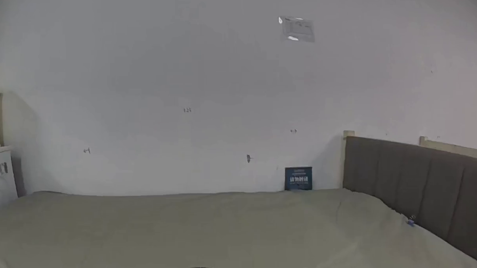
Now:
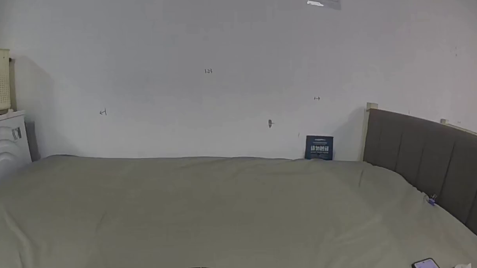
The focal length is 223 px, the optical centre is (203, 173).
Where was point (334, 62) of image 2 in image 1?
[309, 94]
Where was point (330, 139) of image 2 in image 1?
[308, 169]
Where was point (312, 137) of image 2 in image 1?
[290, 168]
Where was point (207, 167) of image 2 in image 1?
[187, 204]
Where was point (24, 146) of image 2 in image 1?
[11, 181]
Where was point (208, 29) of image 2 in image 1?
[186, 68]
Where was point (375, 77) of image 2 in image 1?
[351, 104]
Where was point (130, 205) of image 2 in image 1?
[112, 244]
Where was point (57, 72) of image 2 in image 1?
[43, 109]
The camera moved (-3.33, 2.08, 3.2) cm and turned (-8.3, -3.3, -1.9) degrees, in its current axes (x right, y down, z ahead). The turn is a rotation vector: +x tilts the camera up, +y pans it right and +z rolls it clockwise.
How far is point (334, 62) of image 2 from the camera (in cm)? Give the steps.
Match in image 1: (309, 94)
Lens distortion: too large to triangulate
Estimated depth ≈ 102.4 cm
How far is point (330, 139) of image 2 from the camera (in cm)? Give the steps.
Match in image 1: (308, 169)
Lens distortion: too large to triangulate
Estimated depth ≈ 117.0 cm
